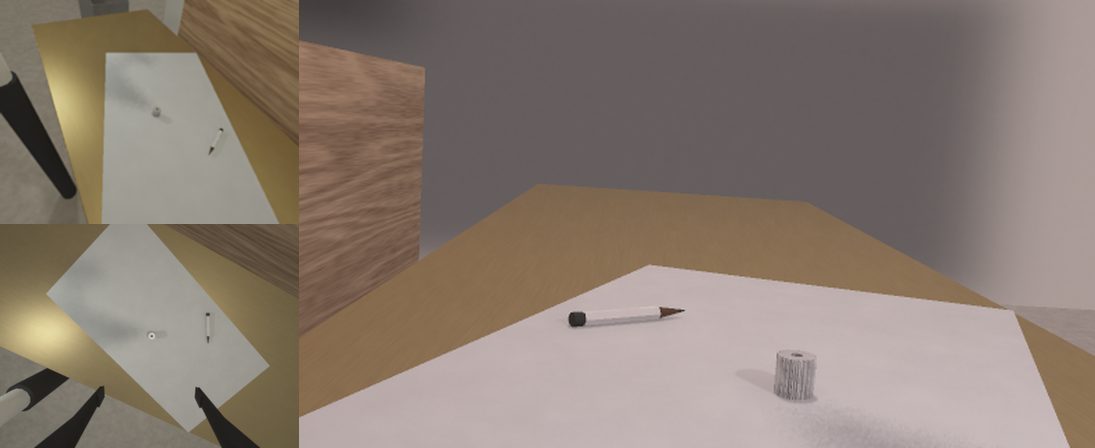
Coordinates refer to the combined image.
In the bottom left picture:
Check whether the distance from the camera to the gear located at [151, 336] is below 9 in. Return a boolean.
false
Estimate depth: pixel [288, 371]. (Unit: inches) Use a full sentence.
Relative to the camera, pixel [288, 371] sits at a depth of 17.9 in.
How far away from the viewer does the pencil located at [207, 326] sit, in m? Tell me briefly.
The pencil located at [207, 326] sits 0.431 m from the camera.
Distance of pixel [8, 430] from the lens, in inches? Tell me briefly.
Pixel [8, 430] has a depth from the camera of 59.2 in.
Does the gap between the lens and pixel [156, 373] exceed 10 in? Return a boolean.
true
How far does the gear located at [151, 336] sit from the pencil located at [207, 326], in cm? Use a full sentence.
The distance separating the pencil located at [207, 326] and the gear located at [151, 336] is roughly 16.6 cm.
